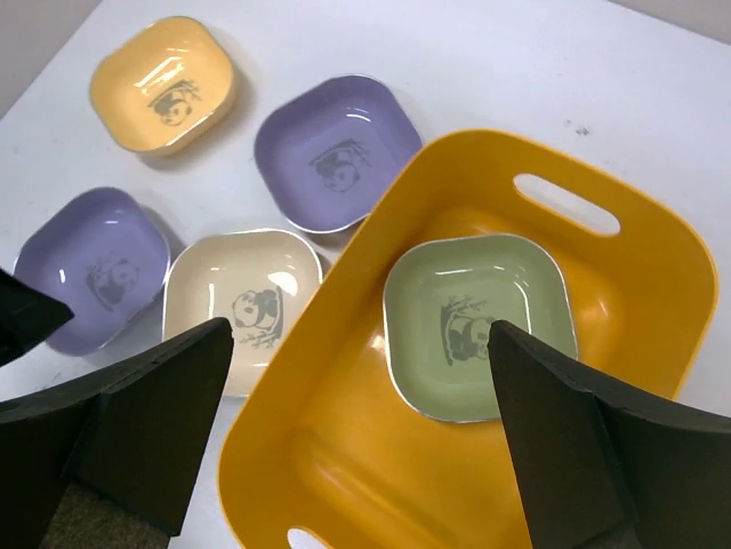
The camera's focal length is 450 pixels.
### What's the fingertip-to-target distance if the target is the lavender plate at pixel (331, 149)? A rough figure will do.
0.33 meters

